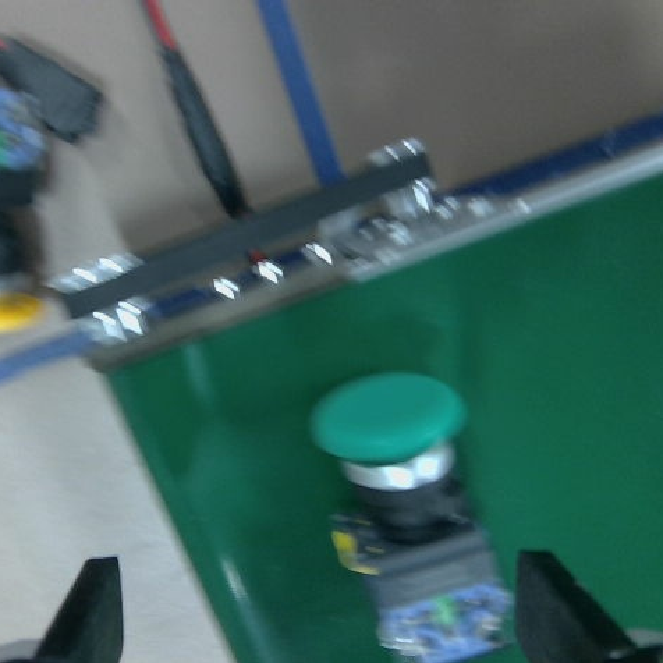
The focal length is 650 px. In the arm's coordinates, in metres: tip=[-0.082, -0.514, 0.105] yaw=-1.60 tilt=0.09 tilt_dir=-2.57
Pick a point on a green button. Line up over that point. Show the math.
Green button: pixel (380, 418)
Spot straight below the gripper: (298, 501)
Gap right in the image: about 0.023 m
Gap up in the image: about 0.029 m
Image right, in the arm's axes = (cos(yaw), sin(yaw)) = (cos(-1.60), sin(-1.60)) = (-0.029, -1.000)
Image up, in the arm's axes = (-sin(yaw), cos(yaw)) = (1.000, -0.029)
Move = gap right * image right + gap up * image up = 0.023 * (-0.029, -1.000) + 0.029 * (1.000, -0.029) = (0.028, -0.024) m
Goal = tip + move = (-0.082, -0.514) + (0.028, -0.024) = (-0.054, -0.538) m
Distance to move = sqrt(0.028^2 + (-0.024)^2) = 0.037 m
Lined up before the move (within 0.02 m)? 0.037 >= 0.02, so no
